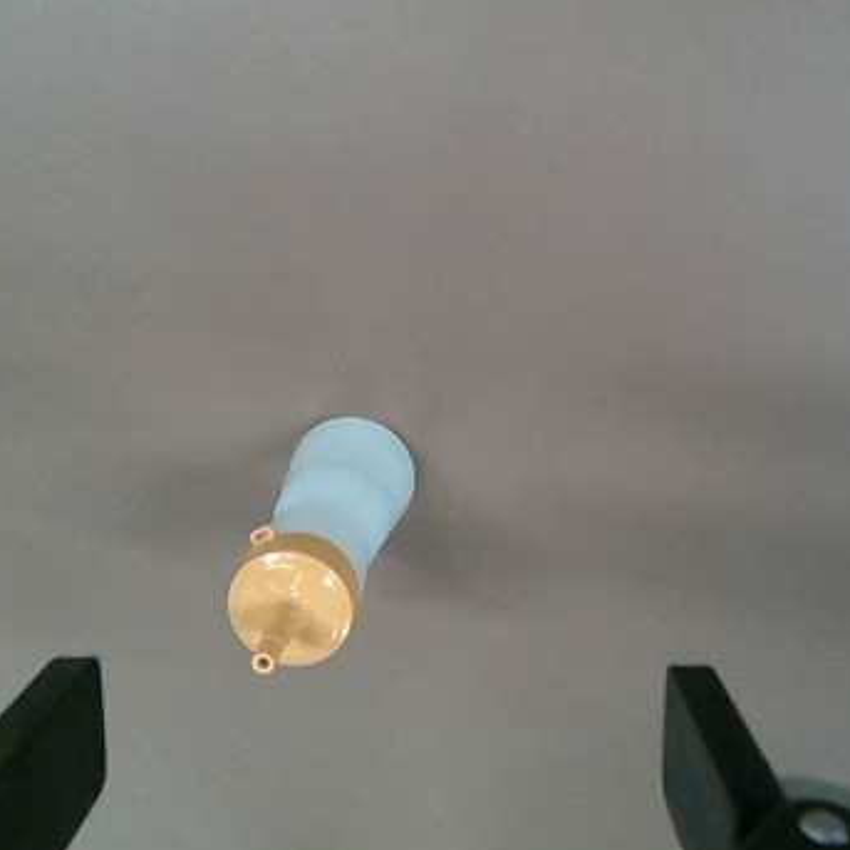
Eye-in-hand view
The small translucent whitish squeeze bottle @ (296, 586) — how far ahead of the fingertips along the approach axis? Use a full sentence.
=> Depth-wise, along the approach, the small translucent whitish squeeze bottle @ (296, 586) lies in front of the fingers by 209 millimeters.
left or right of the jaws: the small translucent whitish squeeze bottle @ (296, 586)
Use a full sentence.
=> The side of the gripper that the small translucent whitish squeeze bottle @ (296, 586) is on is the left.
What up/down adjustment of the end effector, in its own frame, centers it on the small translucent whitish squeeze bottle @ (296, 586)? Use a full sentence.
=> The TCP, moving up or down in the gripper's frame to center on the small translucent whitish squeeze bottle @ (296, 586), needs to go 63 millimeters down.
